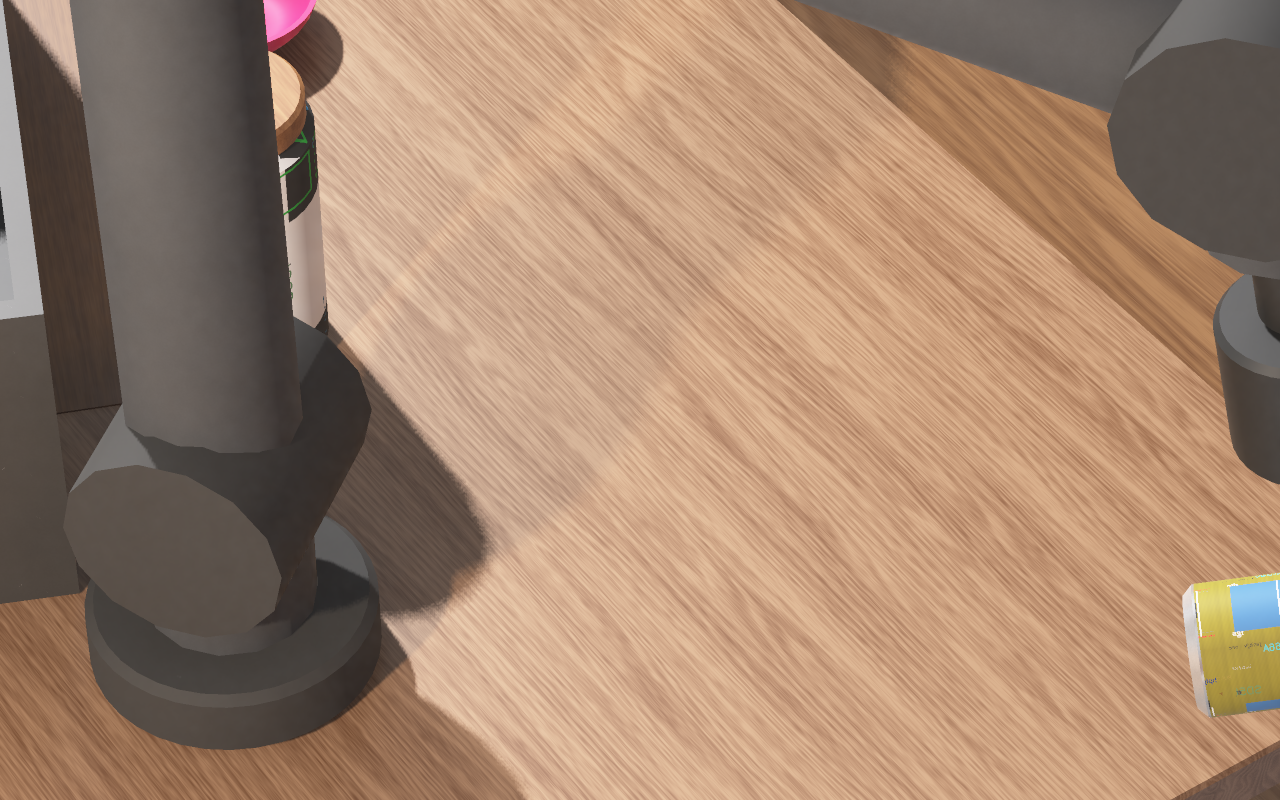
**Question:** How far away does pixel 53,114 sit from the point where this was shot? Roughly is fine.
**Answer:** Somewhere near 2.3 m.

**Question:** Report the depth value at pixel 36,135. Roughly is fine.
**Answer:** I'd say 2.3 m.

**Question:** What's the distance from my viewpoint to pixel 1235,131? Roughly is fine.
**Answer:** The depth is 1.6 m.

